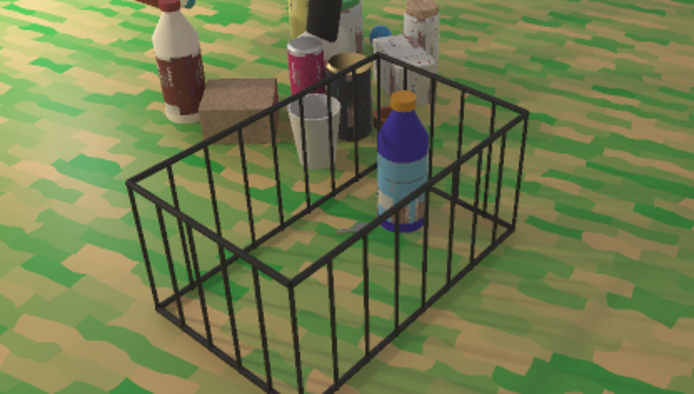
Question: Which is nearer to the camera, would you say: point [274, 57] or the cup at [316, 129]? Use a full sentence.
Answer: Looking at point [274, 57] and the cup at [316, 129], what sits nearer the lens is the cup at [316, 129].

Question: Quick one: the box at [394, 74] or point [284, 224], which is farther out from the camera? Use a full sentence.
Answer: Between the box at [394, 74] and point [284, 224], the one that lies farther from the camera is the box at [394, 74].

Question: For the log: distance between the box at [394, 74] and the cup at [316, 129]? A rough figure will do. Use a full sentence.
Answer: The segment joining the box at [394, 74] and the cup at [316, 129] has a length of 23 centimeters.

